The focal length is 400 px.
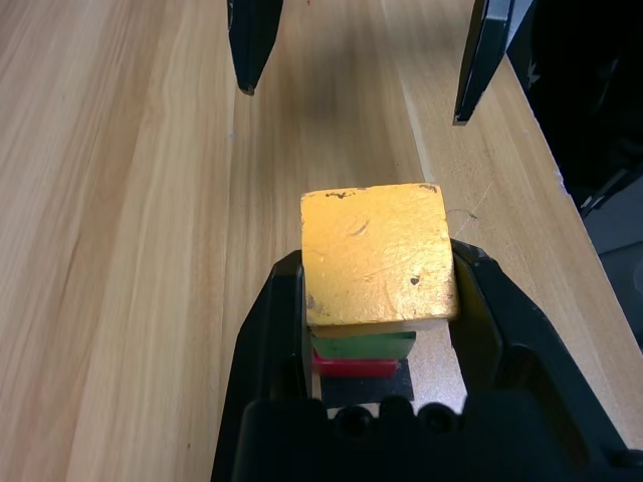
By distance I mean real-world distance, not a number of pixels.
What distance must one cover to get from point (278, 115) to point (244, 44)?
0.155 meters

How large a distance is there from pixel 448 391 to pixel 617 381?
3.39 inches

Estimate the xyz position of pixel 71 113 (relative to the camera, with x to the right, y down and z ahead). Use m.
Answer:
(-0.200, -0.102, 0.317)

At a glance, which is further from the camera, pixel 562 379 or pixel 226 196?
pixel 226 196

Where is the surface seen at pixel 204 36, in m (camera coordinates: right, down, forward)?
(-0.106, -0.185, 0.358)

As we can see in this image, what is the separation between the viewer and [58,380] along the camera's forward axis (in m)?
0.220

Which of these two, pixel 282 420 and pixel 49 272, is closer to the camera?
pixel 282 420

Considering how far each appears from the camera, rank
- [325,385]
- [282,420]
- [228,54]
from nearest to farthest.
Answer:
1. [282,420]
2. [325,385]
3. [228,54]

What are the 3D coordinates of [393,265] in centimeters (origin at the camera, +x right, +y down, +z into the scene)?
(2.0, 0.7, 11.1)

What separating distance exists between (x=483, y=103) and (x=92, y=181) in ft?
0.967

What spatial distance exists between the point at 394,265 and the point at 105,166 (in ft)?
0.855

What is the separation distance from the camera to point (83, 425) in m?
0.208

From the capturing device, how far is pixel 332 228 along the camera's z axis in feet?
0.383

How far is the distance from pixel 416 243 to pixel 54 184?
28.1 centimetres

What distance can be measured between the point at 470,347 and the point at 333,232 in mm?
48

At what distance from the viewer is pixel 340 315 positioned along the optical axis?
10.9 centimetres

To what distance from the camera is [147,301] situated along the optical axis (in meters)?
0.240

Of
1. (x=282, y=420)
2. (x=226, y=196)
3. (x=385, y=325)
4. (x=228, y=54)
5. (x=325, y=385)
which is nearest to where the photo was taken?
(x=282, y=420)

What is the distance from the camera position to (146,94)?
324 millimetres

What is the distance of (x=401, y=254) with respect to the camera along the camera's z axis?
112 mm

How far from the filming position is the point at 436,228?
0.374ft

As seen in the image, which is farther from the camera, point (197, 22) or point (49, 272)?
point (197, 22)

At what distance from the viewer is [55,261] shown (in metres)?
0.255
